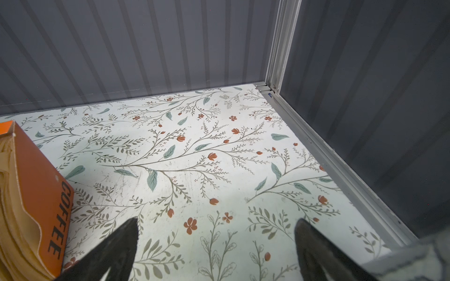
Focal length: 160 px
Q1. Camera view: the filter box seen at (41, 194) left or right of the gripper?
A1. I'd say left.

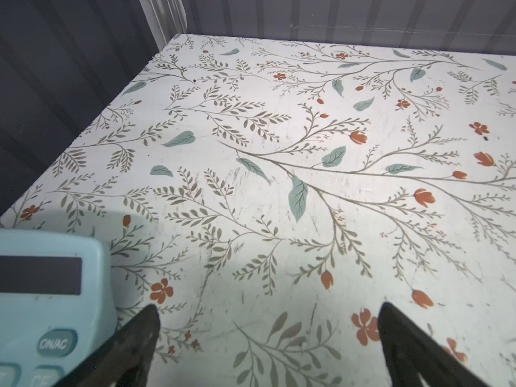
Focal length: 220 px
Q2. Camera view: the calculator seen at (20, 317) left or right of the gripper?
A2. I'd say left.

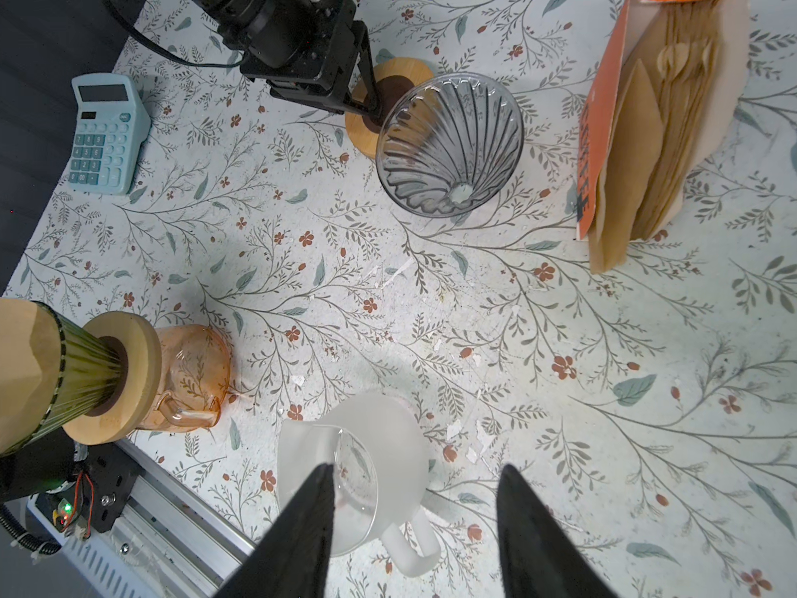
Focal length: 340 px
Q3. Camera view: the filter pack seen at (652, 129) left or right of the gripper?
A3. I'd say right.

